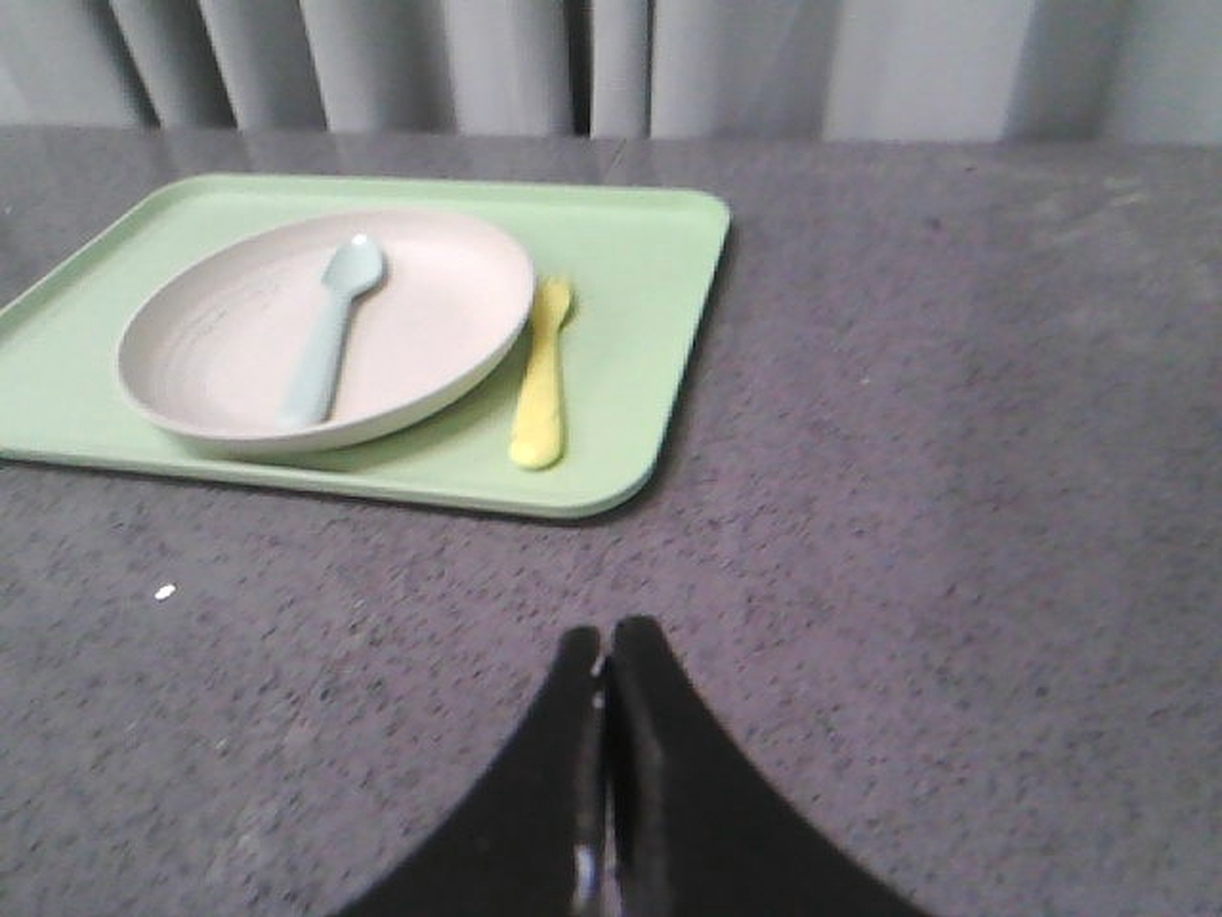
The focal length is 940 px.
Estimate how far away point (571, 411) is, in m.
0.42
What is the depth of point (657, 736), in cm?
8.5
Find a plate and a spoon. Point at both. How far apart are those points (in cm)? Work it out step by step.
Plate: at (210, 352), depth ≈ 47.2 cm
Spoon: at (354, 272), depth ≈ 51.1 cm
Gap in the image plane ≈ 7.7 cm
Depth gap = 51.1 − 47.2 = 3.9 cm
Distance = √(gap in the image plane² + depth gap²) = √(7.7² + 3.9²) = 8.6 cm
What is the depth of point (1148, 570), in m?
0.33
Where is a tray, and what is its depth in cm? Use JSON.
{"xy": [638, 249], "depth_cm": 53.2}
